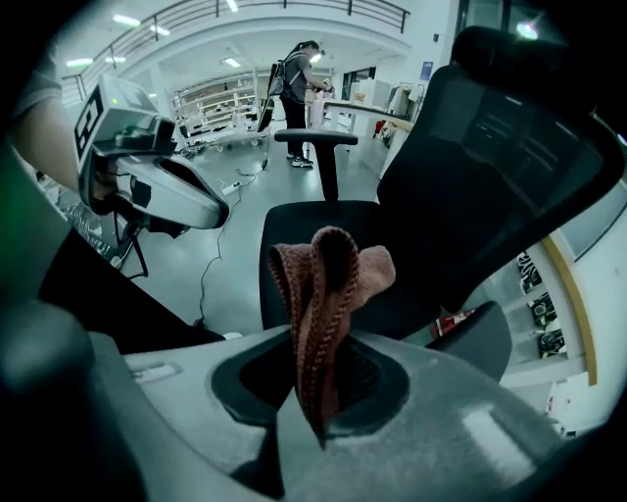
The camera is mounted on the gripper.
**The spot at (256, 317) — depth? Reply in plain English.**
The photo places the spot at (256, 317) at a depth of 71.7 centimetres.

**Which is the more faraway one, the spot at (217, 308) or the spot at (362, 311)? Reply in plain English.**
Measured from the camera, the farther of the spot at (217, 308) and the spot at (362, 311) is the spot at (217, 308).

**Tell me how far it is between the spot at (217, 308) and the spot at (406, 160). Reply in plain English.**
Straight-line distance, the spot at (217, 308) to the spot at (406, 160): 108.1 centimetres.

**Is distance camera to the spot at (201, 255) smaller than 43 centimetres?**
no

